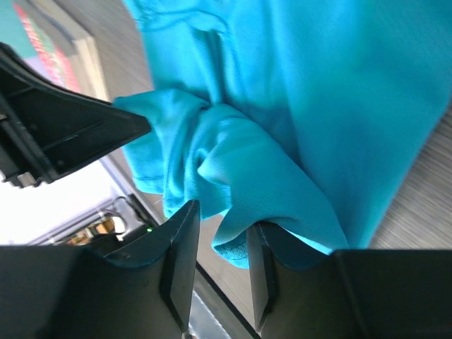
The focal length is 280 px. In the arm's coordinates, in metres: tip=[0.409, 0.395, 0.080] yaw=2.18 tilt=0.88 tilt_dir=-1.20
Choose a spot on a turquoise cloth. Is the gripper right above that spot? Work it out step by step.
Turquoise cloth: pixel (292, 112)
Spot straight below the gripper: (282, 166)
Offset right in the picture ≈ 0.006 m
Offset up in the picture ≈ 0.041 m
Picture right, in the arm's axes = (cos(yaw), sin(yaw)) = (cos(2.18), sin(2.18)) = (-0.572, 0.820)
Picture up, in the arm's axes = (-sin(yaw), cos(yaw)) = (-0.820, -0.572)
Move = offset right × picture right + offset up × picture up = 0.006 × (-0.572, 0.820) + 0.041 × (-0.820, -0.572) = (-0.037, -0.019) m
Goal = tip + move = (0.409, 0.395) + (-0.037, -0.019) = (0.372, 0.376) m
Length of the move = √((-0.037)² + (-0.019)²) = 0.042 m
Lined up (within 0.02 m)? 0.042 ≥ 0.02, so no
